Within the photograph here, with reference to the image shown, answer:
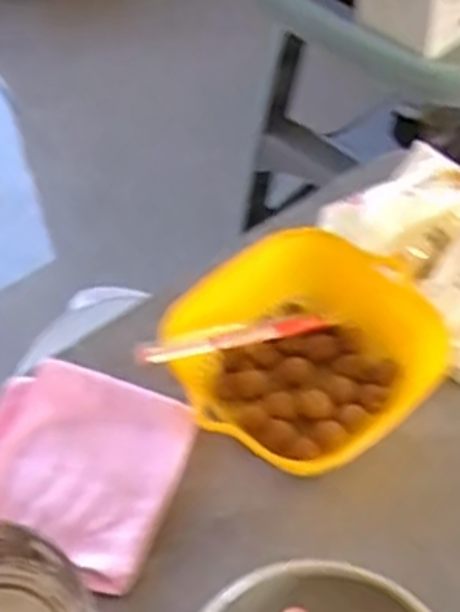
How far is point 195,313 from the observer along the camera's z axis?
2.361 feet

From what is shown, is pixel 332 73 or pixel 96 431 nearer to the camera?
pixel 96 431

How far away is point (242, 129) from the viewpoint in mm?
2006

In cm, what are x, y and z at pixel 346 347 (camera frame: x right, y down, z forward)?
(9.9, 3.6, 75.9)

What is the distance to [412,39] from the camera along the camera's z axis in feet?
3.294

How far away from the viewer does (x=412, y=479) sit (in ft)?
2.332

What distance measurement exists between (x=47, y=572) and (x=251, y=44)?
1.518m

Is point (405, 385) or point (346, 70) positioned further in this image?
point (346, 70)

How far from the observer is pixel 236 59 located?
194.3 centimetres

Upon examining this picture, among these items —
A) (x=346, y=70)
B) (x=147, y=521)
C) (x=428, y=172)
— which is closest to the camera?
(x=147, y=521)

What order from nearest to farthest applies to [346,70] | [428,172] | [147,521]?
1. [147,521]
2. [428,172]
3. [346,70]

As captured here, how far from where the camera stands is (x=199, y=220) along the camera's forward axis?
2132 mm

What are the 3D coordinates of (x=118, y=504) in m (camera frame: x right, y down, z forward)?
(-0.086, 0.153, 0.680)

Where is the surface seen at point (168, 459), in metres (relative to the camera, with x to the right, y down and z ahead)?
(-0.049, 0.122, 0.702)

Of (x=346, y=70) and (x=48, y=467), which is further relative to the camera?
(x=346, y=70)

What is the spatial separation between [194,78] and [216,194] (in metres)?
0.267

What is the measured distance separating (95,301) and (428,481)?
57.0 centimetres

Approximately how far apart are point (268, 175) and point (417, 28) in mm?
597

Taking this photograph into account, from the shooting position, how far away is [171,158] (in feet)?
6.799

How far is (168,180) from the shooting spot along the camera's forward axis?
2.103m

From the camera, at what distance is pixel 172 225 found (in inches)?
84.42

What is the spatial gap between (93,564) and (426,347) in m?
0.310

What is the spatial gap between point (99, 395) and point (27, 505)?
10.6 centimetres
